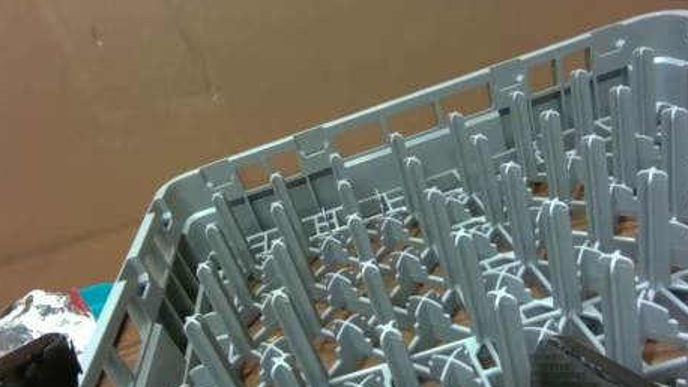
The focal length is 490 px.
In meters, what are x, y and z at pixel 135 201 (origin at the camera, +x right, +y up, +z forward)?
(-0.281, -0.011, 0.635)

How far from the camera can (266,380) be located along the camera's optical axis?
31.3 cm

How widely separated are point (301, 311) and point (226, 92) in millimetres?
336

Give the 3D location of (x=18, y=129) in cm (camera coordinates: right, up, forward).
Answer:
(-41.4, 8.1, 58.3)

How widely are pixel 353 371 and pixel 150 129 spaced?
42.1 cm

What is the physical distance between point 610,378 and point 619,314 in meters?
0.18

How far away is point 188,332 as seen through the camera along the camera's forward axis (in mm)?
268

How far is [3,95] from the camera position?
563 mm

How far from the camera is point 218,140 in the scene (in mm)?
603

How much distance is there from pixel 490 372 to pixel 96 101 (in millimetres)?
531

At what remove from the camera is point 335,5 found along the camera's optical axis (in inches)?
21.36

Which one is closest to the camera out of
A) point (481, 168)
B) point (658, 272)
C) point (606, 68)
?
point (658, 272)

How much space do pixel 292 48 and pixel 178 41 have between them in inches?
5.24

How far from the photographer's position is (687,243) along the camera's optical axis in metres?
0.31

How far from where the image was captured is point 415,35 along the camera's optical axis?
562mm

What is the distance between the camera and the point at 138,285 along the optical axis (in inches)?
13.08

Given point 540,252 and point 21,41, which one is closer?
point 540,252

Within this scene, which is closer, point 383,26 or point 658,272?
point 658,272

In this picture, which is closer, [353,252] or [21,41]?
[353,252]

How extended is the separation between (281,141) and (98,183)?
0.32m

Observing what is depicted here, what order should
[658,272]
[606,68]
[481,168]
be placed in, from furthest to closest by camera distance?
1. [606,68]
2. [481,168]
3. [658,272]

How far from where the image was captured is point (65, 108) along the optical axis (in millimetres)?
575

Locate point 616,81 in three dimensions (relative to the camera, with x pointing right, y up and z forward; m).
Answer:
(0.244, 0.101, 0.456)
